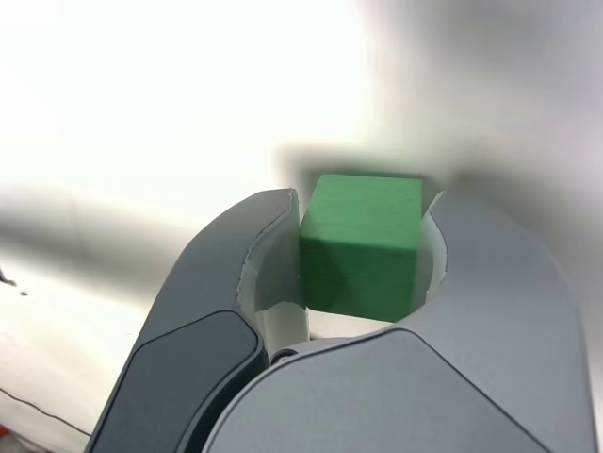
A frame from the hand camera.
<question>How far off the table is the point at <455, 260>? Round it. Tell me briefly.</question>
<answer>It's 7 centimeters up.</answer>
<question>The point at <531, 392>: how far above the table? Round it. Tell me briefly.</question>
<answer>It's 10 centimeters up.</answer>
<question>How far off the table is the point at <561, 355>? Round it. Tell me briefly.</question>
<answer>It's 9 centimeters up.</answer>
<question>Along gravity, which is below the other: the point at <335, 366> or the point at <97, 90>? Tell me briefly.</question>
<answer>The point at <97, 90> is lower.</answer>
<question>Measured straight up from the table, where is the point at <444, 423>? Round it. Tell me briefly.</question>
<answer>Its height is 11 centimeters.</answer>
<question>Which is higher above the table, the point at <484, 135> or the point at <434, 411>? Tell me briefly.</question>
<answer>It's the point at <434, 411>.</answer>
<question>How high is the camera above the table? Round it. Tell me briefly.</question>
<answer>The camera is at 13 centimeters.</answer>
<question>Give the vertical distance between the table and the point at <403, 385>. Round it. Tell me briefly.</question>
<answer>It's 10 centimeters up.</answer>
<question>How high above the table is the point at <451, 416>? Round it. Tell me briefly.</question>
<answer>Its height is 11 centimeters.</answer>
